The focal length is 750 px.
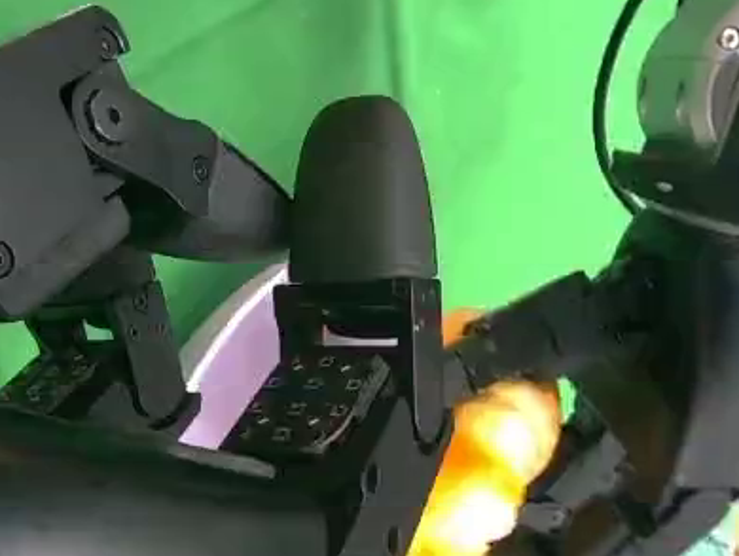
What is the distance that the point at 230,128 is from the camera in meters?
0.23

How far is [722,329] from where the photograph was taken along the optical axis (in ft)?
0.61

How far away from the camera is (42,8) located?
173 millimetres

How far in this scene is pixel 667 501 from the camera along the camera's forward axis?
0.20 metres

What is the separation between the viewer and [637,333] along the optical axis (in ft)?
0.69

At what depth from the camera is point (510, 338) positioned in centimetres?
21.2

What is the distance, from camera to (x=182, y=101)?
213mm

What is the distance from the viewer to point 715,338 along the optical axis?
18.6 cm
